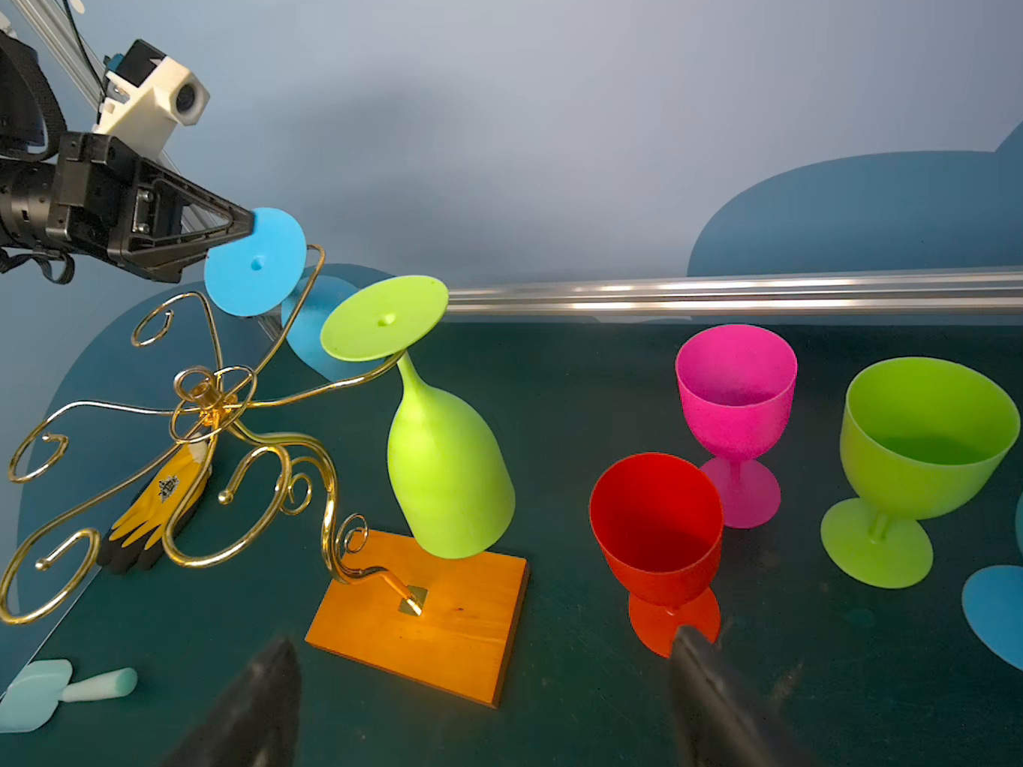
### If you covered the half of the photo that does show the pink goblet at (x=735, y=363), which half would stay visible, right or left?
left

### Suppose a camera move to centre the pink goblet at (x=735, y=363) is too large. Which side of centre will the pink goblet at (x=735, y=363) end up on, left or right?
left

